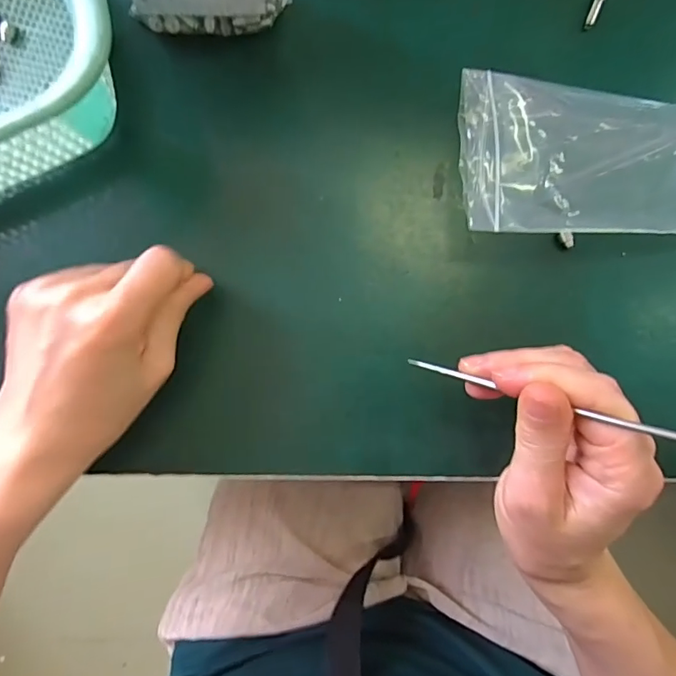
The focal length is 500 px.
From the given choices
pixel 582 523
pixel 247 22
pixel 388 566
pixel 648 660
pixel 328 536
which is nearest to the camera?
pixel 582 523

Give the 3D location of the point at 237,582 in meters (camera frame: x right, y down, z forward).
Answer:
(-0.076, 0.185, 0.400)

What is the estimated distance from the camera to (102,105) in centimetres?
24.7

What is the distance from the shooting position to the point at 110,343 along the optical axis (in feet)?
0.677

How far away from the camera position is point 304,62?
299mm

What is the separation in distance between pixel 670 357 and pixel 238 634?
1.142 feet

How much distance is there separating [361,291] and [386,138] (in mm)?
111

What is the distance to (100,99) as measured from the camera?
245 millimetres

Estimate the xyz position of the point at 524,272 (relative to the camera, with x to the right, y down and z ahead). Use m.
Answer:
(0.124, -0.044, 0.320)

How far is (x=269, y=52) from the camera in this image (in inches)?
11.65

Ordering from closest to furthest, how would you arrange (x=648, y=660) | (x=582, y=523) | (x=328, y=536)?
(x=582, y=523) → (x=648, y=660) → (x=328, y=536)

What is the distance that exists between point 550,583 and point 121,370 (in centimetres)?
20.3

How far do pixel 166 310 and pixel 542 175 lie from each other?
0.208m

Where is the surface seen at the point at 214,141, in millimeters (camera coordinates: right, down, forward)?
(-83, -132, 325)

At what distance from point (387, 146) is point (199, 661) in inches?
16.01

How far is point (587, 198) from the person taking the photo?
0.260 m

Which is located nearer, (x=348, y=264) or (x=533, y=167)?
(x=533, y=167)

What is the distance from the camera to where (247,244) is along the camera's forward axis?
36.5cm

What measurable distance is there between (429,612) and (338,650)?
0.090 m

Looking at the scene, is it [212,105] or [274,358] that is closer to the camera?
[212,105]

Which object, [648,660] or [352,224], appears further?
[352,224]

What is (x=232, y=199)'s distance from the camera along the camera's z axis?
0.347 meters

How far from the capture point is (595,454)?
7.35 inches
